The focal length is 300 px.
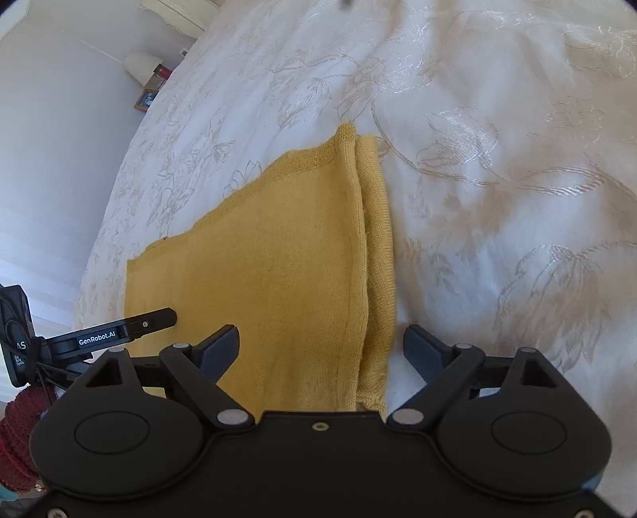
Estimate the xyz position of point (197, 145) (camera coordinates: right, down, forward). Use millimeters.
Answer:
(-190, -178, 399)

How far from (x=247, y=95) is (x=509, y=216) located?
1.101ft

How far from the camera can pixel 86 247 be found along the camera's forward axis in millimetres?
1215

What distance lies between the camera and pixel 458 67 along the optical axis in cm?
14.7

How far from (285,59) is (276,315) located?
11.84 inches

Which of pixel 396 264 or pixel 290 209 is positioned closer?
pixel 396 264

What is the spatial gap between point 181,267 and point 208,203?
0.075 meters

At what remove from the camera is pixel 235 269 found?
0.692 ft

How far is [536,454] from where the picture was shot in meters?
0.036

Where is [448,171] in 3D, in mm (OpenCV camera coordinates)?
(64, -46, 136)

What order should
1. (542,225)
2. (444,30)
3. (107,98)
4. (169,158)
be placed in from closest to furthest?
(542,225)
(444,30)
(169,158)
(107,98)

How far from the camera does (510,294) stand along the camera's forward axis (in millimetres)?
101

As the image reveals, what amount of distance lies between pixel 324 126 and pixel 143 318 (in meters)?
0.219

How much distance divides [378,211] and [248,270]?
100mm

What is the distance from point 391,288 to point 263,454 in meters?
0.105

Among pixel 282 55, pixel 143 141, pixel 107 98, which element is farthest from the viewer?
pixel 107 98

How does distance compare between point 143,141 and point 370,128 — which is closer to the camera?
point 370,128

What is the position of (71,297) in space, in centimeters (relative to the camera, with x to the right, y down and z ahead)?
(-128.7, 18.0, 111.3)

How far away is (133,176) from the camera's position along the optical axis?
68.3 centimetres

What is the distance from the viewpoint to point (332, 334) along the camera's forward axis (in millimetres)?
147

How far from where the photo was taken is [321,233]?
6.86 inches

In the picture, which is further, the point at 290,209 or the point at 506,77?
the point at 290,209

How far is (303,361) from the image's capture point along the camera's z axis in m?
0.152
